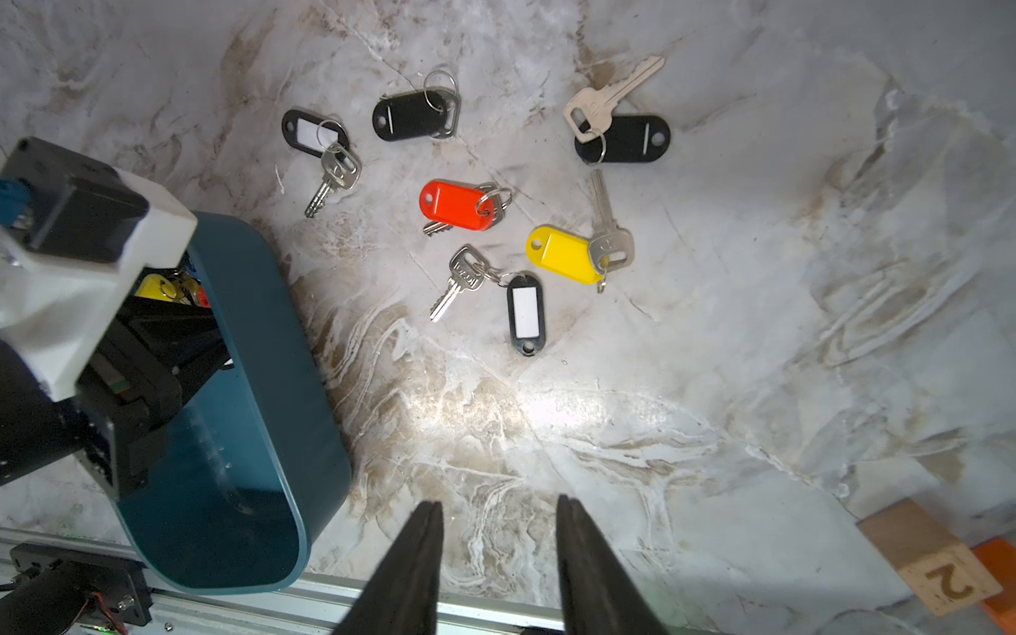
What depth does the camera see the black tag @ (x=527, y=329) at? Answer in a sentence. In this image, the depth of the black tag @ (x=527, y=329) is roughly 8.8 inches.
How far back from the lens is the red-tagged key? Answer in a sentence. From the viewpoint of this photo, the red-tagged key is 8.6 inches away.
